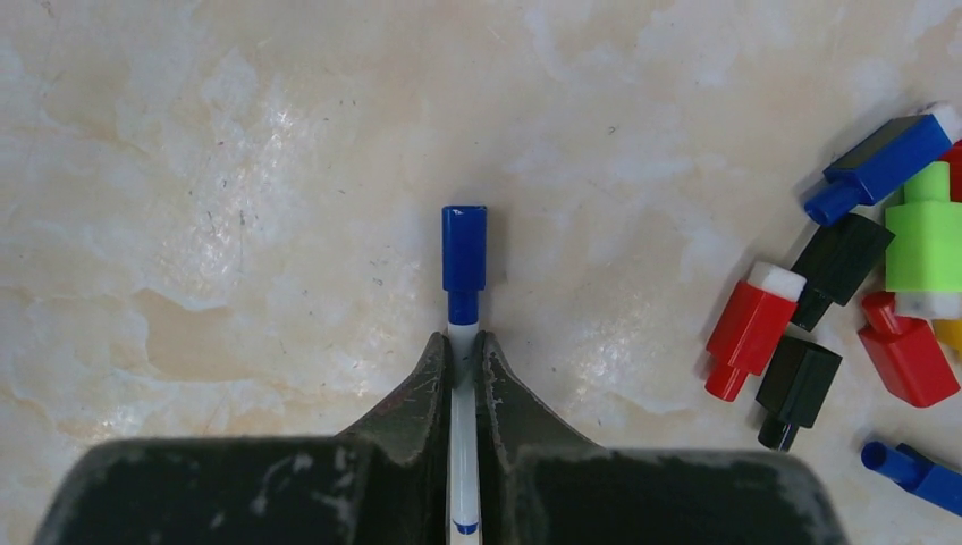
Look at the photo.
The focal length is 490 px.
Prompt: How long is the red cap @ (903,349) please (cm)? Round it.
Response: I'd guess 4 cm.

